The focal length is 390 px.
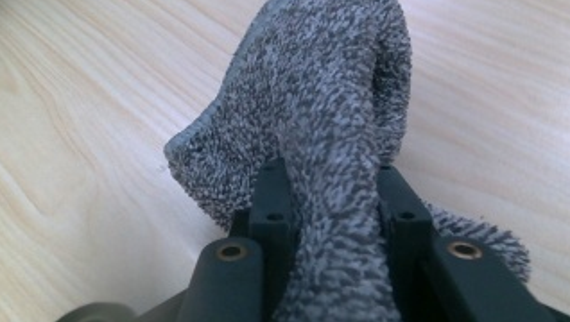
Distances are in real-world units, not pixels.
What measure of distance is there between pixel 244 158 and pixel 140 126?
0.095 metres

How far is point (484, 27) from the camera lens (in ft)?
0.723

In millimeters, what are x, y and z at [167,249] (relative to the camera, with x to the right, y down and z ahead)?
(-47, 36, 158)

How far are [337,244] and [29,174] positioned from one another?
16.9cm

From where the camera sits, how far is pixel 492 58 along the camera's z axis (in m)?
0.206

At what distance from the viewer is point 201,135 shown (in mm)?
134

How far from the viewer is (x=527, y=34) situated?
21.4 cm

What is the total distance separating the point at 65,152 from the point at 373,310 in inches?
6.86

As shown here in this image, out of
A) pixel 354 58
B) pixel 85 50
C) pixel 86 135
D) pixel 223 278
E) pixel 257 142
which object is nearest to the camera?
pixel 223 278

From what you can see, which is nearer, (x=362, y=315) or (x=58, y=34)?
(x=362, y=315)

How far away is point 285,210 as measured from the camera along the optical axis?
79mm

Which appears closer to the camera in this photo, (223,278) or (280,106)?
(223,278)

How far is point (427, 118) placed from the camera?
18.7cm

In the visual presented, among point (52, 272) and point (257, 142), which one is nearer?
point (257, 142)

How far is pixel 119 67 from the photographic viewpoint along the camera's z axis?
0.220 meters

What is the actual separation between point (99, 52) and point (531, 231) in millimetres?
238

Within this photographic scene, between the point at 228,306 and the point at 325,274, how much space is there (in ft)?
0.072

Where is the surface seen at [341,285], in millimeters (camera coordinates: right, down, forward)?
(10, 22, 70)

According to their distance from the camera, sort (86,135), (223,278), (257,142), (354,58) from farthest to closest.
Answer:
(86,135), (257,142), (354,58), (223,278)

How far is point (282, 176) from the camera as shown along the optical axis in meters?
0.093

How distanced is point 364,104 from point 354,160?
0.048ft

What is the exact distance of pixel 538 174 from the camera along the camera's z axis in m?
0.167

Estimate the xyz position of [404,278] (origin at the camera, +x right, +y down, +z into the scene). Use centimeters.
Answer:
(2.3, 2.3, 7.5)
